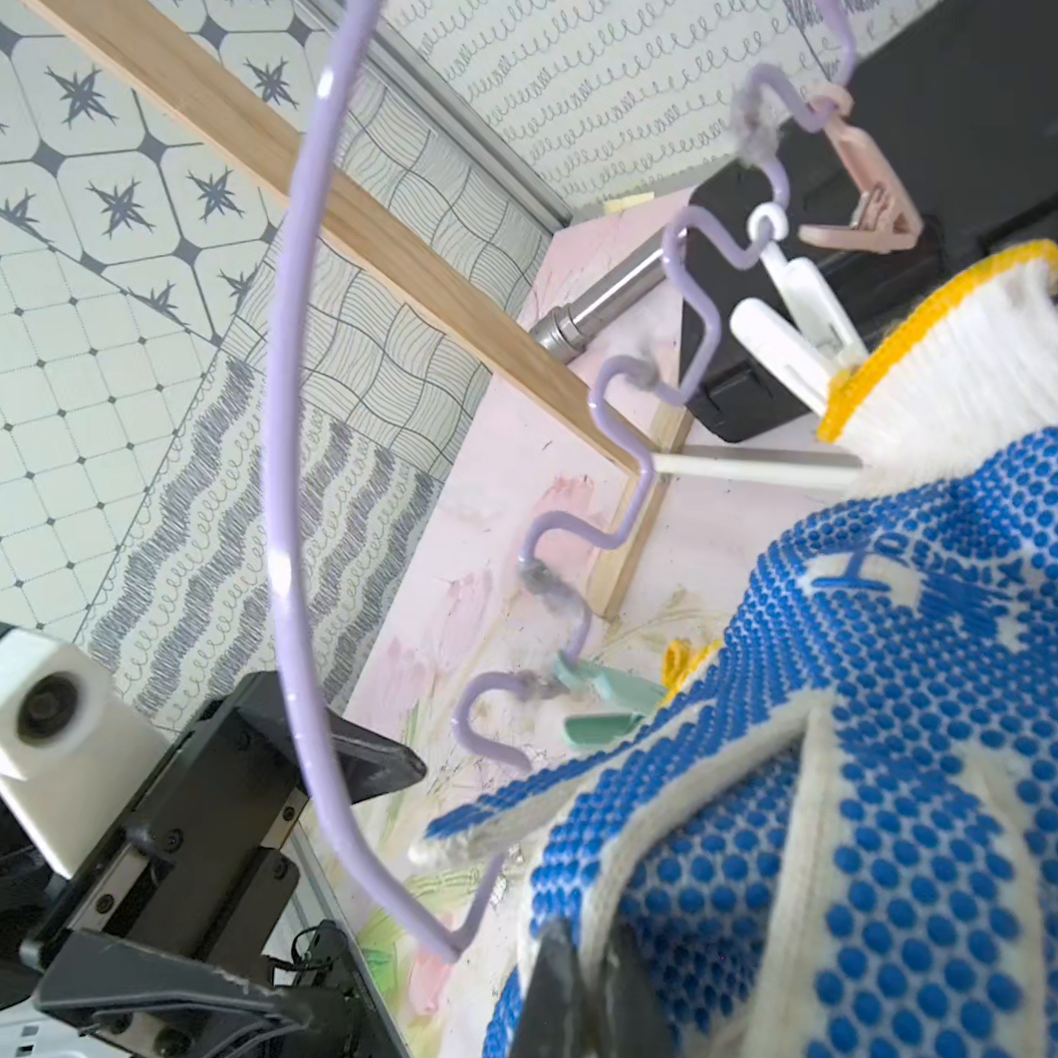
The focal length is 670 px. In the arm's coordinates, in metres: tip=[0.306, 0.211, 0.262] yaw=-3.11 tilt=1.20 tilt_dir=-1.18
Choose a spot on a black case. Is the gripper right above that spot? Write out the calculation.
Black case: at (980, 96)
Where the gripper would land: (1034, 1032)
Gap right in the image ~ 0.119 m, after correcting for the viewing angle (in raw pixels, the point is left of the landing spot)
Gap up in the image ~ 0.363 m
Image right, in the arm's axes = (cos(yaw), sin(yaw)) = (cos(-3.11), sin(-3.11)) = (-1.000, -0.032)
Image up, in the arm's axes = (-sin(yaw), cos(yaw)) = (0.032, -1.000)
Move = gap right * image right + gap up * image up = 0.119 * (-1.000, -0.032) + 0.363 * (0.032, -1.000) = (-0.107, -0.367) m
Target = tip + move = (0.306, 0.211) + (-0.107, -0.367) = (0.199, -0.156) m
Distance to move = sqrt((-0.107)**2 + (-0.367)**2) = 0.382 m
Lined up (within 0.02 m)? 0.382 >= 0.02, so no
